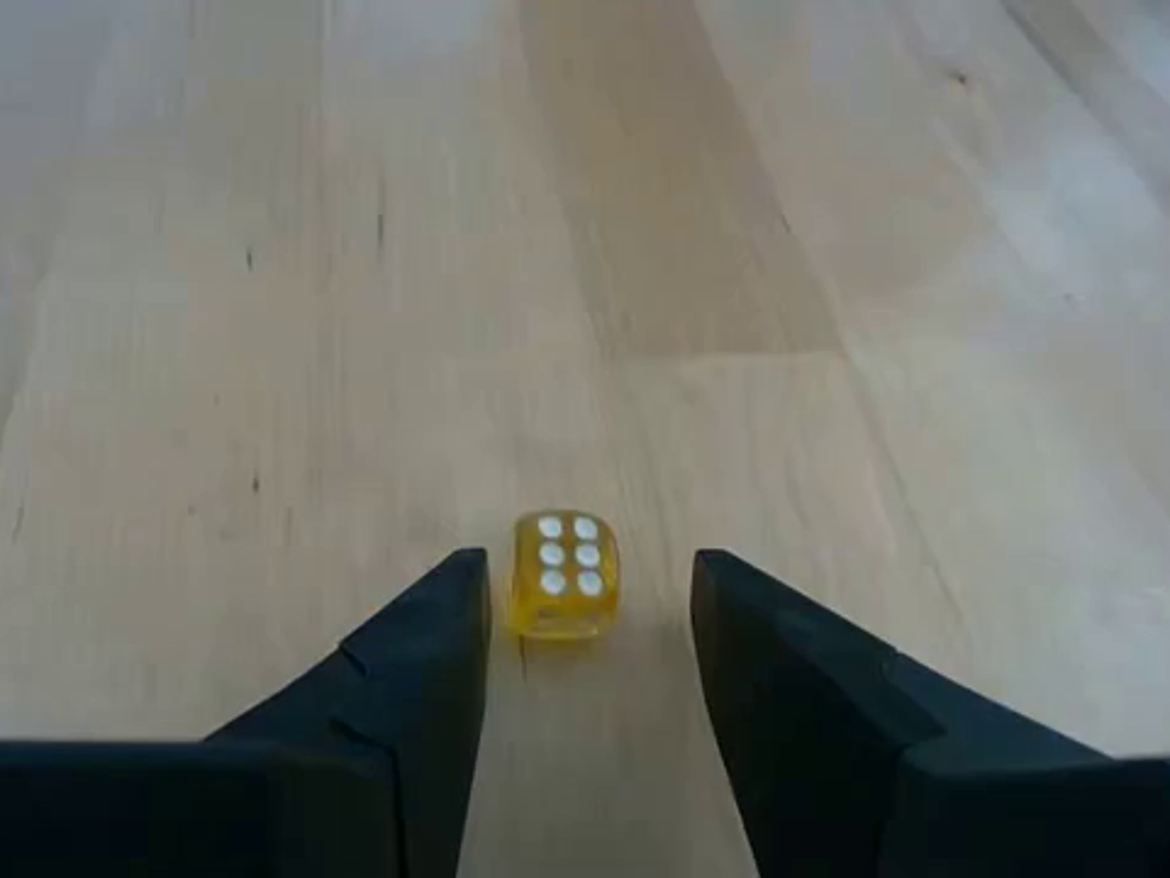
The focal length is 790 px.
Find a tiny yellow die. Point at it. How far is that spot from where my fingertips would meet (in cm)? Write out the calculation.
Where the fingertips would meet: pixel (580, 585), depth ≈ 11.0 cm
Tiny yellow die: pixel (566, 547), depth ≈ 11.3 cm
Forward = object depth - fingertip depth = 11.3 - 11.0 = 0.3 cm
Right of the fingertips ≈ -0.2 cm
Down from the fingertips ≈ -0.5 cm
Distance = √(forward² + right² + down²) = √(0.3² + (-0.2)² + (-0.5)²) = 0.6 cm
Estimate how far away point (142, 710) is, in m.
0.111
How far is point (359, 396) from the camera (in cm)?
14.2
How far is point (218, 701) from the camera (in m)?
0.112
